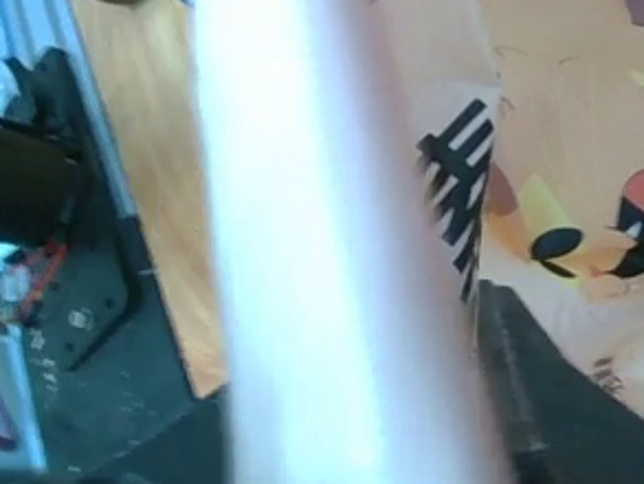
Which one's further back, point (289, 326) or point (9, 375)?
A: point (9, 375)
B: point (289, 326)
A: point (9, 375)
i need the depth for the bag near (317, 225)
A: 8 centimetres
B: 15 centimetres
A: 8 centimetres
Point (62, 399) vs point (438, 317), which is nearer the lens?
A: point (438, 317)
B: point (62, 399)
A: point (438, 317)
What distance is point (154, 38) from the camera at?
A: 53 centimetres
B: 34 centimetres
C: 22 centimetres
A: 53 centimetres
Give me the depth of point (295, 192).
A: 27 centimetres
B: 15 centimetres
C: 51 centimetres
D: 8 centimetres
D: 8 centimetres
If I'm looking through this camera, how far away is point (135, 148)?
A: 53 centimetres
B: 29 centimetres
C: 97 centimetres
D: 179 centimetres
A: 53 centimetres
